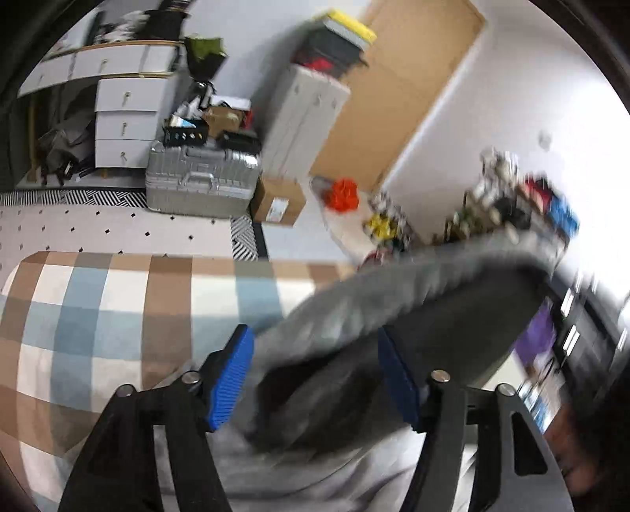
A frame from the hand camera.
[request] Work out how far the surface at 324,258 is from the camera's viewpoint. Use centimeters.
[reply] That's 114.1 centimeters.
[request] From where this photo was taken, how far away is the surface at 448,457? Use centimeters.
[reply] It's about 4.2 centimeters away.
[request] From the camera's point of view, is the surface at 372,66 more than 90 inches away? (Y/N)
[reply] N
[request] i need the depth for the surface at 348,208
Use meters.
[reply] 1.512 meters, roughly.
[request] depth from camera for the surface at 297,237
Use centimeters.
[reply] Its depth is about 116.3 centimeters.
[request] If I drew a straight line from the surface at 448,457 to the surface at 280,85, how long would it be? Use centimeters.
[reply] About 130.3 centimeters apart.
